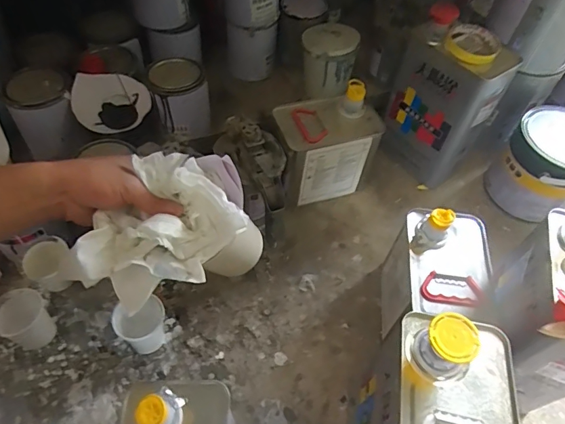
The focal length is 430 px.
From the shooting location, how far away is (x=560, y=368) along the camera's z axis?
482 mm

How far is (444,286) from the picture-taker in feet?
1.885

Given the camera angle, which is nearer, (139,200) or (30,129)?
(139,200)

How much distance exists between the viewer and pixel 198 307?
68.7 cm

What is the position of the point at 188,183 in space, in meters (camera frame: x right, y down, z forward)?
(-0.087, -0.026, 0.403)

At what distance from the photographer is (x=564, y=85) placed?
97.8 centimetres

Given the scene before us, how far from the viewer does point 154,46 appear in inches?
32.59

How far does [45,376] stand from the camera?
0.614m

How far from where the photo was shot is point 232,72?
0.927 metres

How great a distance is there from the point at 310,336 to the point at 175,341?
8.16 inches

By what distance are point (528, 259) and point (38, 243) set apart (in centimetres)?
69.9

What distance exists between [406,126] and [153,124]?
469mm

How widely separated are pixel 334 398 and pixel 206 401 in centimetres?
23.3

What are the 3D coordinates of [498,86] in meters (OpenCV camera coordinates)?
(0.351, -0.204, 0.704)

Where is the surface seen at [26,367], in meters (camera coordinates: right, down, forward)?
(-0.365, 0.222, 0.619)

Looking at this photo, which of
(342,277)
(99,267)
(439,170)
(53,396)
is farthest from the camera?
(439,170)

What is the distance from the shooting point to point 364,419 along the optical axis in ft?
1.991

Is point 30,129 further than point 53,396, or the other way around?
point 30,129

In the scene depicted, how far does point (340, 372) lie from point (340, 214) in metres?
0.292

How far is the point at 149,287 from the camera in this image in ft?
1.237

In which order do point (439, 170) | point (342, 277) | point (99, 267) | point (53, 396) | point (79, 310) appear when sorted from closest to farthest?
point (99, 267), point (53, 396), point (79, 310), point (342, 277), point (439, 170)

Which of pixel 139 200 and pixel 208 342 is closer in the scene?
pixel 139 200

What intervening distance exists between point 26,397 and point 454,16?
86.5cm
